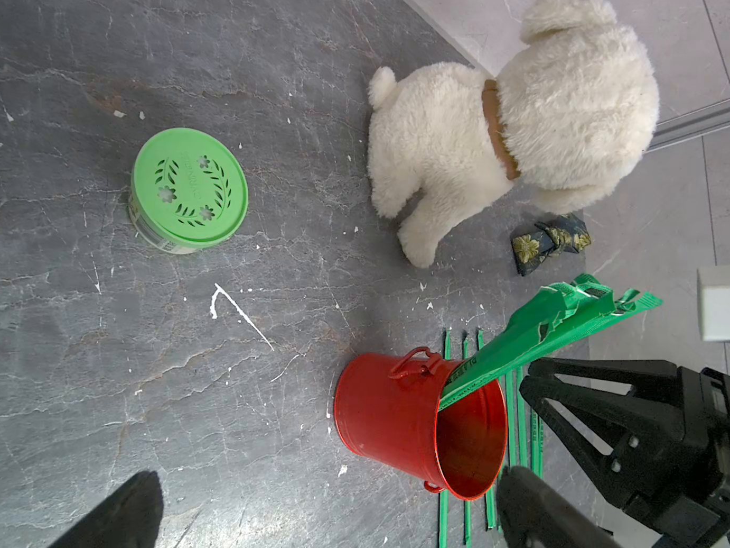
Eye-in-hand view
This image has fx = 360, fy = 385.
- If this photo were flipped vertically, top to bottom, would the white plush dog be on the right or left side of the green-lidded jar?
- right
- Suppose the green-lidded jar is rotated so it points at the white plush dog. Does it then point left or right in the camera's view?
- right
